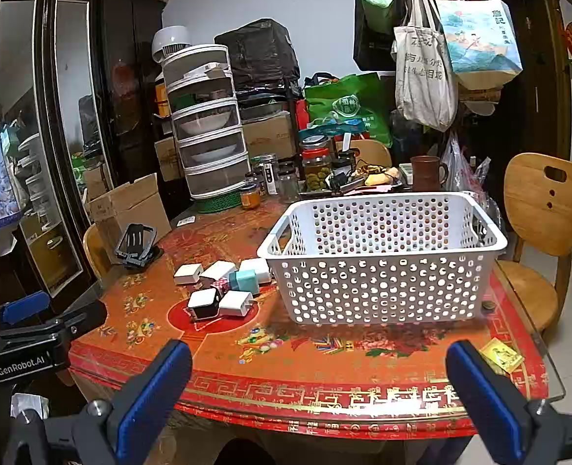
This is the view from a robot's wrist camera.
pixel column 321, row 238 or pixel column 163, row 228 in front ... pixel column 321, row 238
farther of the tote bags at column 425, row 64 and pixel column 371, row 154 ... pixel column 371, row 154
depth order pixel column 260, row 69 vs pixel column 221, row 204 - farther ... pixel column 260, row 69
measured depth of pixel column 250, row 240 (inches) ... 31
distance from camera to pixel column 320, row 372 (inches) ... 14
